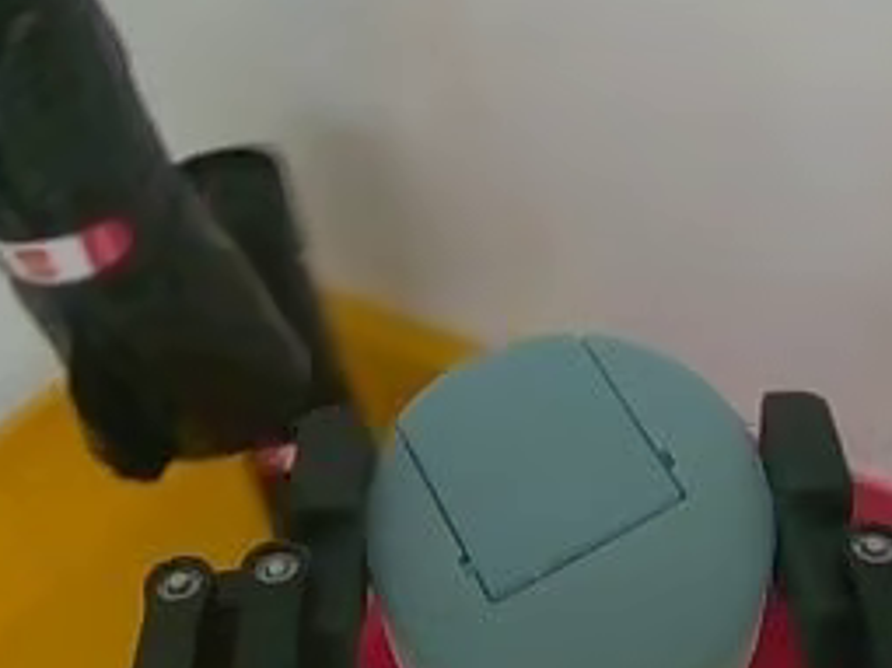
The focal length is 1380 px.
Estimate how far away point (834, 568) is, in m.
0.148
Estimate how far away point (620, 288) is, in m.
0.419
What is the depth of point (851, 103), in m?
0.328
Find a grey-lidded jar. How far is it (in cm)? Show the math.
Pixel: (578, 456)
Edges: (368, 545), (773, 526)
Span in the image = √((773 - 368)² + (545 - 526)²) = 405 px
True span ≈ 4.5 cm
Distance = focal length × true span / span in the image = 1380 × 4.5 / 405 = 15.3 cm
